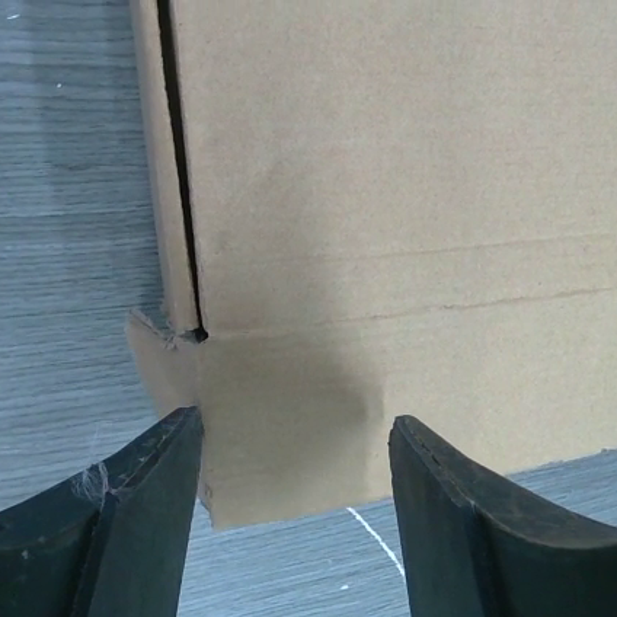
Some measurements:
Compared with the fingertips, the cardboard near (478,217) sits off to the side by 5 centimeters to the right.
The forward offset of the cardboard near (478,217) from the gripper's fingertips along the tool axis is 5 centimeters.
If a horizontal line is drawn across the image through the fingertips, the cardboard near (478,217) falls above it.
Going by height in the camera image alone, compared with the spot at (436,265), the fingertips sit lower.
